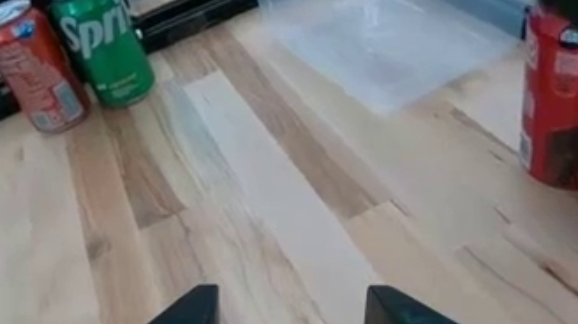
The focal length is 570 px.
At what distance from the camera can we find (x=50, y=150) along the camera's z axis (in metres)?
0.57

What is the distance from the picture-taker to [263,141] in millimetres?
490

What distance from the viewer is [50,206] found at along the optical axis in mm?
491

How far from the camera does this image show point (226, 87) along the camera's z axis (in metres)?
0.58

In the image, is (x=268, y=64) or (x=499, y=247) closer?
(x=499, y=247)

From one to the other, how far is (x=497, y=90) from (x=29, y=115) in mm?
444

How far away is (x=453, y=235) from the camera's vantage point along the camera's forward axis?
0.37 metres

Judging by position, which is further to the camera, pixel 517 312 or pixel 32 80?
pixel 32 80

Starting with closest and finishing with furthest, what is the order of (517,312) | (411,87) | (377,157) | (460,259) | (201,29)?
(517,312) < (460,259) < (377,157) < (411,87) < (201,29)

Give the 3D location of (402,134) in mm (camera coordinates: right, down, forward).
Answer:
(86, -20, 454)

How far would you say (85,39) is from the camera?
1.775 ft

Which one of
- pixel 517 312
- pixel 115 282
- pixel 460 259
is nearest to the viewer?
pixel 517 312

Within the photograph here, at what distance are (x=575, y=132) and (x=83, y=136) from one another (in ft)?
1.44

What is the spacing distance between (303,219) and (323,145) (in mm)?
82

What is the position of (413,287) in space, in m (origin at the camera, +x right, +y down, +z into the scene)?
(0.073, 0.075, 0.341)

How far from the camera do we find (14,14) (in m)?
0.52

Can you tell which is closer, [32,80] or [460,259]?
[460,259]

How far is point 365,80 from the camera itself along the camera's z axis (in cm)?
52.5

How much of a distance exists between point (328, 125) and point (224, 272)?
0.17 metres

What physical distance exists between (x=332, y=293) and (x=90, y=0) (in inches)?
14.10

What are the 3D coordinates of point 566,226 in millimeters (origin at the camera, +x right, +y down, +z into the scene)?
(164, 39, 351)

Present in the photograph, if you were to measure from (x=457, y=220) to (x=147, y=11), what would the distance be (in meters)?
0.52

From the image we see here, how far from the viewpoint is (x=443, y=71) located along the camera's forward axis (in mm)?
508
